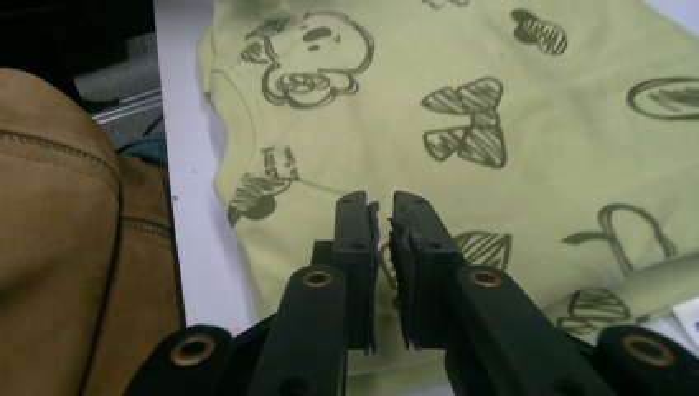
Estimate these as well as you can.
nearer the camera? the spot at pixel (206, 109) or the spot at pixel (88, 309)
The spot at pixel (88, 309)
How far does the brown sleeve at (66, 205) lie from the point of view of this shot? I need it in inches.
5.7 inches
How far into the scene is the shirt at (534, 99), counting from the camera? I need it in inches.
6.3 inches
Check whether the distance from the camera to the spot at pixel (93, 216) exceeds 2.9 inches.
Yes
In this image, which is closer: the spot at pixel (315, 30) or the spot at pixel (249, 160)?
The spot at pixel (249, 160)
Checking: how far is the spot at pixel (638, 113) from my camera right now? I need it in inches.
6.4 inches
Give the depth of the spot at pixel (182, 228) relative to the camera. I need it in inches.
6.3 inches
